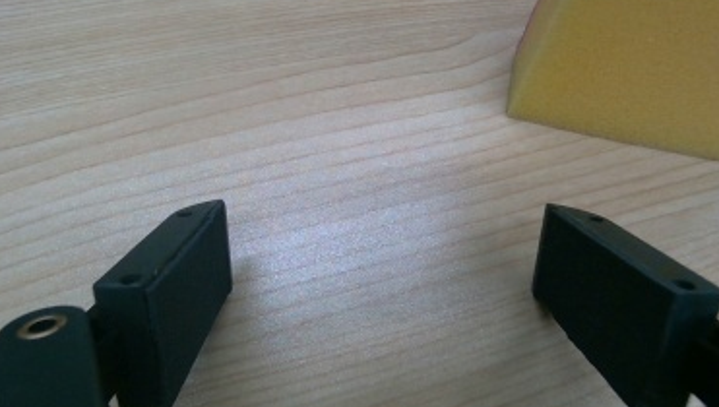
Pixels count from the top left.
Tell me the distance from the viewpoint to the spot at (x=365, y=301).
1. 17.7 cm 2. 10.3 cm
2.
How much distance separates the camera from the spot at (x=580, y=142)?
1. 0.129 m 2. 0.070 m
1.
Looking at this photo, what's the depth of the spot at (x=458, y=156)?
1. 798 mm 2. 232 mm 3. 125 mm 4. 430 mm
3.
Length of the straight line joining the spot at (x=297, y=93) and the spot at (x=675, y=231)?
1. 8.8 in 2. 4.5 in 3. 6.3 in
2.
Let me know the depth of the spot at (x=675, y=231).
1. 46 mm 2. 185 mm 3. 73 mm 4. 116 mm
4.
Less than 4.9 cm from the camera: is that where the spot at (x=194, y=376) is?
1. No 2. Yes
1.
